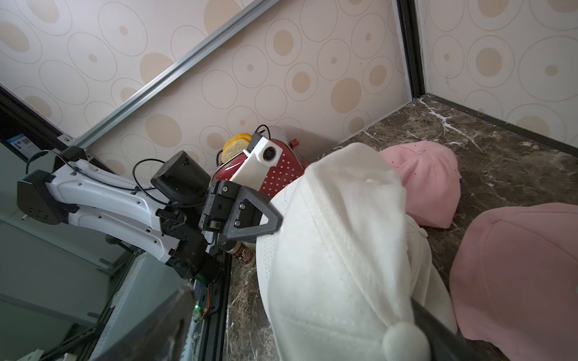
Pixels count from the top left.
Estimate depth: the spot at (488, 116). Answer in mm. Approximately 479 mm.
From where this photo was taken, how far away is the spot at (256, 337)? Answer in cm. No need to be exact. The camera is 40 cm from the spot at (256, 337).
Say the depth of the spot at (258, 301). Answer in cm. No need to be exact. I'd say 44 cm.
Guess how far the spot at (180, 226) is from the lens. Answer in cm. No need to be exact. Roughly 36 cm.
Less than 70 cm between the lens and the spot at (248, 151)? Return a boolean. true
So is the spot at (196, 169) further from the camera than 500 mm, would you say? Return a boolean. false
